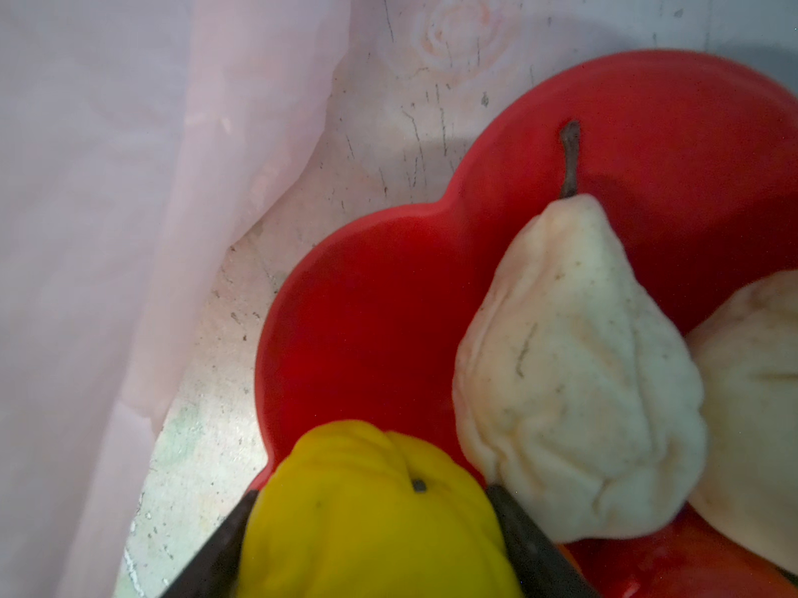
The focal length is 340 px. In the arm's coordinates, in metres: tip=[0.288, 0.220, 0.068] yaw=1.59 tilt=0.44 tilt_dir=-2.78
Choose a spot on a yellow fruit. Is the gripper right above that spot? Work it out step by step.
Yellow fruit: at (365, 538)
Going straight down, the gripper lands at: (385, 420)
Gap right in the image ≈ 0.005 m, after correcting for the viewing angle (in raw pixels, the point is left of the landing spot)
Gap up in the image ≈ 0.010 m, after correcting for the viewing angle (in raw pixels, the point is below the landing spot)
Image right, in the arm's axes = (cos(yaw), sin(yaw)) = (cos(1.59), sin(1.59)) = (-0.019, 1.000)
Image up, in the arm's axes = (-sin(yaw), cos(yaw)) = (-1.000, -0.019)
Move = gap right × image right + gap up × image up = 0.005 × (-0.019, 1.000) + 0.010 × (-1.000, -0.019) = (-0.010, 0.005) m
Target = tip + move = (0.288, 0.220) + (-0.010, 0.005) = (0.278, 0.225) m
Distance to move = √((-0.010)² + 0.005²) = 0.011 m
Lined up (within 0.02 m)? 0.011 < 0.02, so yes
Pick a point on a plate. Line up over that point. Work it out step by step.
Plate: at (349, 321)
Going straight down, the gripper lands at: (385, 420)
Gap right in the image ≈ -0.008 m
Gap up in the image ≈ 0.045 m
Image right, in the arm's axes = (cos(yaw), sin(yaw)) = (cos(1.59), sin(1.59)) = (-0.019, 1.000)
Image up, in the arm's axes = (-sin(yaw), cos(yaw)) = (-1.000, -0.019)
Move = gap right × image right + gap up × image up = -0.008 × (-0.019, 1.000) + 0.045 × (-1.000, -0.019) = (-0.045, -0.009) m
Target = tip + move = (0.288, 0.220) + (-0.045, -0.009) = (0.243, 0.211) m
Distance to move = √((-0.045)² + (-0.009)²) = 0.046 m
Lined up before moving (within 0.02 m)? 0.046 ≥ 0.02, so no
